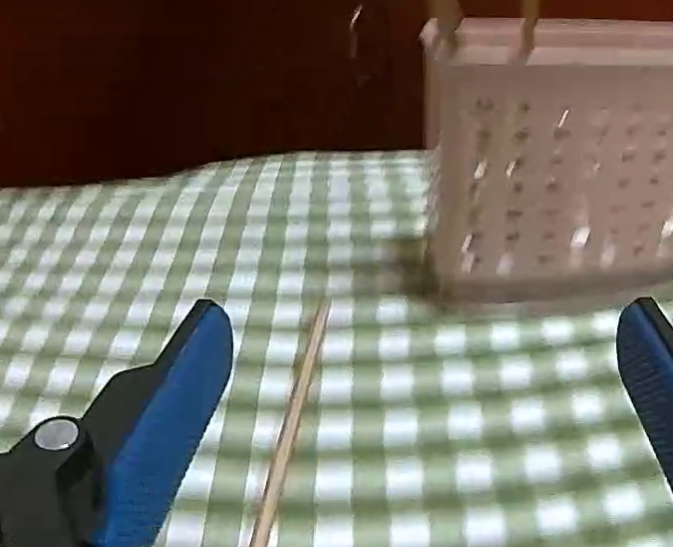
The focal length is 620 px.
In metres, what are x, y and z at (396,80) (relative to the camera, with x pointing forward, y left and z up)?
(0.757, -0.075, 0.246)

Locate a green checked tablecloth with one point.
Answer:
(526, 506)

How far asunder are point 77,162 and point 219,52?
0.864 feet

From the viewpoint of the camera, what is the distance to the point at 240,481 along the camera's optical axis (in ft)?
0.812

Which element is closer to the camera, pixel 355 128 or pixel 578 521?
pixel 578 521

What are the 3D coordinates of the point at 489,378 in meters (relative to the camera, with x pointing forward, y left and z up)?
(0.289, -0.072, -0.052)

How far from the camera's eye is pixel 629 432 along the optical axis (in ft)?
0.814

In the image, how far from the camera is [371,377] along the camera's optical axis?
0.295 m

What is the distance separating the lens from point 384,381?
0.294 metres

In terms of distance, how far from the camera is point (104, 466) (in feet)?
0.261

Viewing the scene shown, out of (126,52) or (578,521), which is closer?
(578,521)

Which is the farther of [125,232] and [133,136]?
[133,136]

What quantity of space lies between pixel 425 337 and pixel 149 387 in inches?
9.30

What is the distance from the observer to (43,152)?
0.693 meters

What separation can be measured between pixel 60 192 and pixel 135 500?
0.449 metres

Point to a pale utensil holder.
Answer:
(582,165)

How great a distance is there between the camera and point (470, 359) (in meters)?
0.300

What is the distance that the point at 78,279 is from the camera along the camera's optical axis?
1.222 ft
